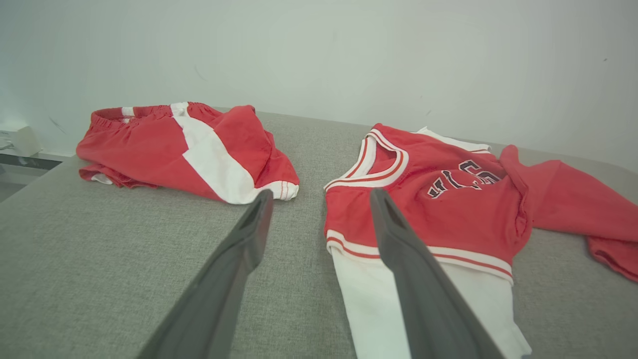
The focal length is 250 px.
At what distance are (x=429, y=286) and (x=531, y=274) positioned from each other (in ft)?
0.72

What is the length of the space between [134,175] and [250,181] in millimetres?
111

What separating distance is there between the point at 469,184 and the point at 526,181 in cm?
5.8

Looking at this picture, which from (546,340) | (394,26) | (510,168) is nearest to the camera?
(546,340)

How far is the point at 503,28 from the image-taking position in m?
0.51

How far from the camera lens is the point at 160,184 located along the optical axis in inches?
8.85

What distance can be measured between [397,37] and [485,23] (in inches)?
7.47

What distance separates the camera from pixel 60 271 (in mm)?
166

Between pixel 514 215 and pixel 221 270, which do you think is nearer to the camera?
pixel 221 270

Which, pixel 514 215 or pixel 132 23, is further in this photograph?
pixel 132 23

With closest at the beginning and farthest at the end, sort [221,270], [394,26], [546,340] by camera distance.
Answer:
[221,270] < [546,340] < [394,26]

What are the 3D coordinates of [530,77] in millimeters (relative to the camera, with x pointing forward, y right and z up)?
(557, 503, 229)

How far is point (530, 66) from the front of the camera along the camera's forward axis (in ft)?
1.78

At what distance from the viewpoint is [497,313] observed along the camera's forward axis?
0.17 metres

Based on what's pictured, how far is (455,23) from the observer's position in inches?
20.02

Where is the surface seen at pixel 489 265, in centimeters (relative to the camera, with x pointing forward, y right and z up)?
(18.9, 13.5, -7.3)

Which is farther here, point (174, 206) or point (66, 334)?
point (174, 206)

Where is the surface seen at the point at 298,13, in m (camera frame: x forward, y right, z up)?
(0.508, -0.045, 0.340)

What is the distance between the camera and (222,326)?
0.200 feet

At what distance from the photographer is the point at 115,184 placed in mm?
239

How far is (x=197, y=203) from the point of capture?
0.23 metres

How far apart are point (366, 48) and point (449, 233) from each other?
46.6 centimetres

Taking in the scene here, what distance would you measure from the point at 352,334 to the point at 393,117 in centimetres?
55.0
